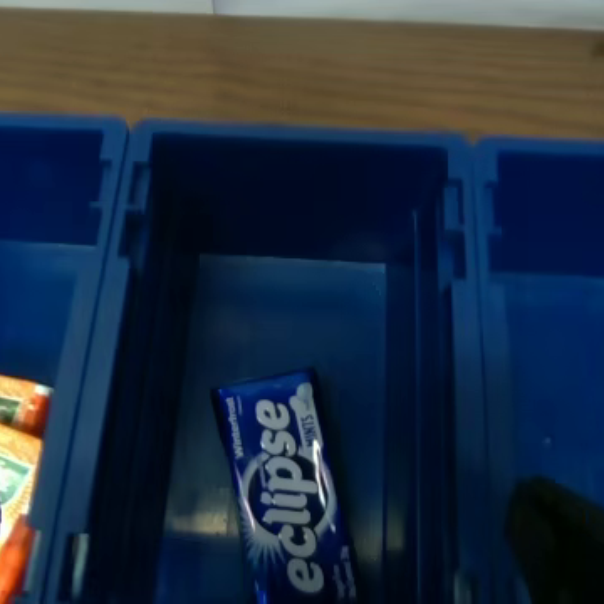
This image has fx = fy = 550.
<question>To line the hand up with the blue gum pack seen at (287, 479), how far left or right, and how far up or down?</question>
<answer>9 millimeters to the right, 60 millimeters down</answer>
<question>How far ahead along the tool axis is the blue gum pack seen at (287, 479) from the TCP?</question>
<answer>58 millimeters</answer>
